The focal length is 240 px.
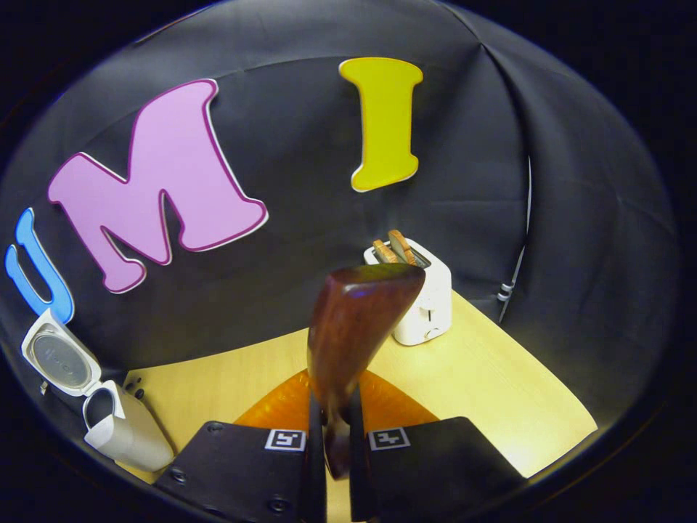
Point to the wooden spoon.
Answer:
[358, 320]

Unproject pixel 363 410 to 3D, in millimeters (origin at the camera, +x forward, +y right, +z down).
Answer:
(81, 8, 71)

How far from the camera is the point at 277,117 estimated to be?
260 millimetres

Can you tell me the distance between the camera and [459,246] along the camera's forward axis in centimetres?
53.9

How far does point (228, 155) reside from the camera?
260 millimetres

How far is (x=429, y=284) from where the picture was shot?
0.367 m

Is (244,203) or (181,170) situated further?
(244,203)

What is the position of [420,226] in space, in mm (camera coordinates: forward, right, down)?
(518, 167, -90)

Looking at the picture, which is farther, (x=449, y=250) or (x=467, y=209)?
(x=449, y=250)

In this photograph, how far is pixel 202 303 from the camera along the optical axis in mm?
394

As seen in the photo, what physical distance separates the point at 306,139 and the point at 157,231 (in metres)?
0.274

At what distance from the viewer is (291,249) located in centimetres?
41.9

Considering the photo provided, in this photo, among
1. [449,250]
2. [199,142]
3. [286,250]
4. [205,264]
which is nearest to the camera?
[199,142]

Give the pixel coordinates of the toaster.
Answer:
[423,304]

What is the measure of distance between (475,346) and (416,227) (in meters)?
0.316

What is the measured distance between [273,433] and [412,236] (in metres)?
0.522

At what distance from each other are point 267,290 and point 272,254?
0.309ft

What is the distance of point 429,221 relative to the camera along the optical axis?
1.673 feet

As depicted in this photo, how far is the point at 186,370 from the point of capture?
468mm
